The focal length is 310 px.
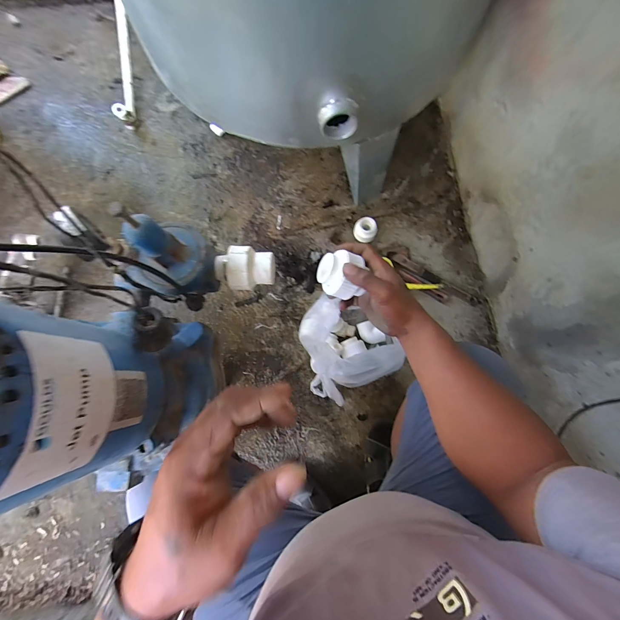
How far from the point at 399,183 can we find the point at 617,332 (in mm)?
600

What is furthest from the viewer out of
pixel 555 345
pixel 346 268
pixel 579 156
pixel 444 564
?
pixel 555 345

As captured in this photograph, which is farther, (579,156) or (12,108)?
(12,108)

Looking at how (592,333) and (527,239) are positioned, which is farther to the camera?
(527,239)

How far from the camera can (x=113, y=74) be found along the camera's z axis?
0.936m

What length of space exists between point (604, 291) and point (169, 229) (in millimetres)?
662

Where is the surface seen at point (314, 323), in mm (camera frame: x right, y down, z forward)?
(12, 33, 748)

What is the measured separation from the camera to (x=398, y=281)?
0.388m

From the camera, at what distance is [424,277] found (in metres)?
0.803

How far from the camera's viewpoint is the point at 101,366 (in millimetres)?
236

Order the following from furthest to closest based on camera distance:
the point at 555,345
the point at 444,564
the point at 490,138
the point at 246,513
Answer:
1. the point at 490,138
2. the point at 555,345
3. the point at 444,564
4. the point at 246,513

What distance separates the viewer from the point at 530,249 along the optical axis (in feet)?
2.092

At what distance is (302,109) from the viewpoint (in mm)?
591

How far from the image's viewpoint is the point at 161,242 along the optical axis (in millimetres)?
328

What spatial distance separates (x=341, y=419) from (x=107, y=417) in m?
0.613

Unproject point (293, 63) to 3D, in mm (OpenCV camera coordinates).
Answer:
(-30, -434, 542)

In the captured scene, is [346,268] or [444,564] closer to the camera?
[444,564]

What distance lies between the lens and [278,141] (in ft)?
2.091

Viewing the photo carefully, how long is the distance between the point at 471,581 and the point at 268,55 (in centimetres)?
73.7

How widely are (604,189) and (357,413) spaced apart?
0.628m

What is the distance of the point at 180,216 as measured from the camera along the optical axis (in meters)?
0.848

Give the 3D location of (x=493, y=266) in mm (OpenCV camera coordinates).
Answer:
(449, -106, 751)

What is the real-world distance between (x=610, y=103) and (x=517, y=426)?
49.0 cm
